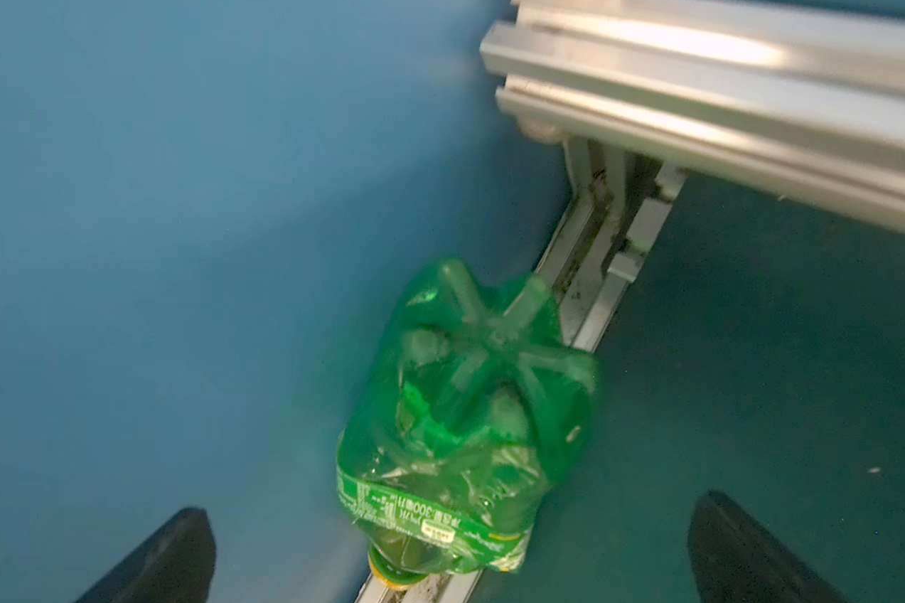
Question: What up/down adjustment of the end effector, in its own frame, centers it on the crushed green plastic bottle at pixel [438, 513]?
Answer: 2.0 inches down

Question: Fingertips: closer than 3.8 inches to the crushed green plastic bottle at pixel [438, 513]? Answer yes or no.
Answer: yes

